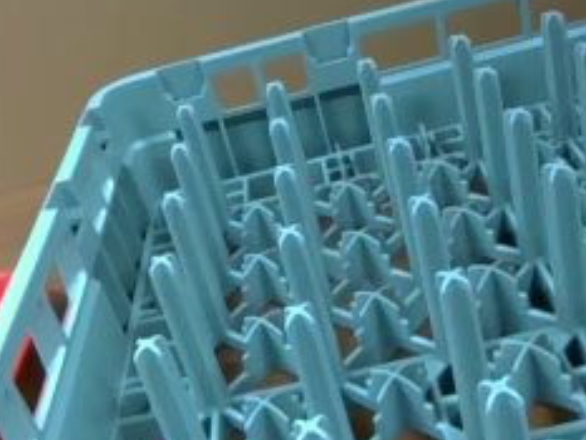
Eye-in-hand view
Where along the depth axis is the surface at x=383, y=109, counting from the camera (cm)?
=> 49.7
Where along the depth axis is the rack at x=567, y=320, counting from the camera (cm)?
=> 35.1
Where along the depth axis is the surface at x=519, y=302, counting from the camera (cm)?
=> 36.7
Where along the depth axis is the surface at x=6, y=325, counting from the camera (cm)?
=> 30.2
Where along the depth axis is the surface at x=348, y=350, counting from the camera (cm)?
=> 38.7
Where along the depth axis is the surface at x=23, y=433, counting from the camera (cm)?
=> 29.4
